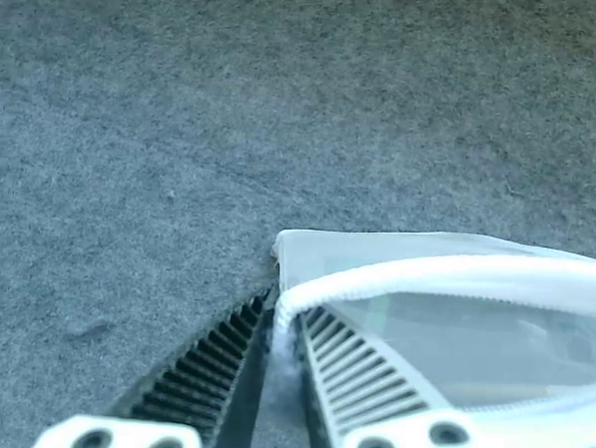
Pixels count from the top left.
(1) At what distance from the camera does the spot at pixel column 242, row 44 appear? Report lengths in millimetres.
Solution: Depth: 372 millimetres.
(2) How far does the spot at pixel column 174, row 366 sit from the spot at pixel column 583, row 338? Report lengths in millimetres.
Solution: My estimate is 266 millimetres.
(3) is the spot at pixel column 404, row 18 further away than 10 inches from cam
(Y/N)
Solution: Y
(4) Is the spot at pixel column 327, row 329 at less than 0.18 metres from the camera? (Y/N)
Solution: Y
